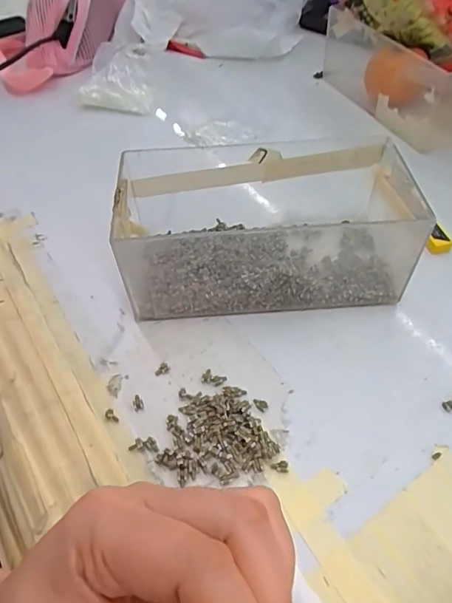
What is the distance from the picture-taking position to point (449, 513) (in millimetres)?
223

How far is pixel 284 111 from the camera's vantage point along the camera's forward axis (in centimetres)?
51.1

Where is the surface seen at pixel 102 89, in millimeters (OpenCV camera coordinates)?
(-126, -215, 475)

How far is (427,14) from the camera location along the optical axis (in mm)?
423

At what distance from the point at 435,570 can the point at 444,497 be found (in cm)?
3.4

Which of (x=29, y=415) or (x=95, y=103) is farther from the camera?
(x=95, y=103)

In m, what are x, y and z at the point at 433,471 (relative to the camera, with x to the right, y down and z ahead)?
(0.105, 0.086, 0.236)

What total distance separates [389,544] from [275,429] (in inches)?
2.95

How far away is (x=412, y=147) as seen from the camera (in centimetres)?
42.2

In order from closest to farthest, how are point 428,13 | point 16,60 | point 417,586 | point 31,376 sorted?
point 417,586 → point 31,376 → point 428,13 → point 16,60

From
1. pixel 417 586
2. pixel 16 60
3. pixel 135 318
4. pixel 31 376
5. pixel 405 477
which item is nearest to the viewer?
pixel 417 586

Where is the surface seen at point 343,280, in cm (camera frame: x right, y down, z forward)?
(7.7, -1.4, 30.7)

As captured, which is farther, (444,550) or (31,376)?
(31,376)

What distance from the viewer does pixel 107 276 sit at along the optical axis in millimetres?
334

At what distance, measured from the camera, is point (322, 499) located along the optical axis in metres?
0.229

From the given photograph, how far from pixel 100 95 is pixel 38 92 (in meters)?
0.097

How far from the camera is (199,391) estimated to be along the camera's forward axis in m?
0.268

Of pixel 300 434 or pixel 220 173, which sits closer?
pixel 300 434

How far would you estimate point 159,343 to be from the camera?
293 mm

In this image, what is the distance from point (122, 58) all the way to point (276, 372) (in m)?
0.409

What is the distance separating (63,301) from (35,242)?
6.8cm

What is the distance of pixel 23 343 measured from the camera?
0.284 meters

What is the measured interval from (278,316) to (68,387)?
0.136 meters
